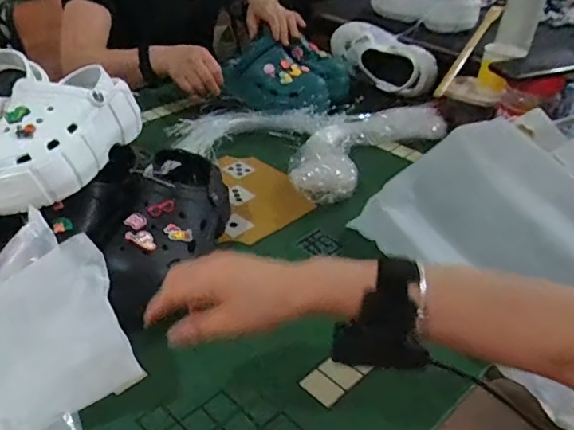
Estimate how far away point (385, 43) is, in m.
1.20
